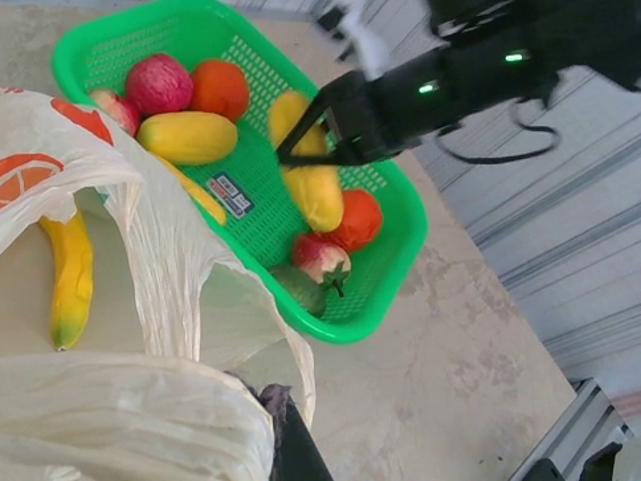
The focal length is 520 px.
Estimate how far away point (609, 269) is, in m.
0.70
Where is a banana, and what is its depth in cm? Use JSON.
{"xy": [73, 277], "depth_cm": 40.4}
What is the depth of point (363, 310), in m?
0.46
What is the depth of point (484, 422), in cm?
59.3
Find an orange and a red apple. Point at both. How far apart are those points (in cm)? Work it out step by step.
Orange: pixel (220, 89), depth ≈ 56.1 cm
Red apple: pixel (158, 82), depth ≈ 52.2 cm
Offset in the image plane ≈ 6.1 cm
Depth offset = 56.1 - 52.2 = 3.9 cm
Distance = sqrt(offset in the image plane^2 + depth offset^2) = sqrt(6.1^2 + 3.9^2) = 7.2 cm
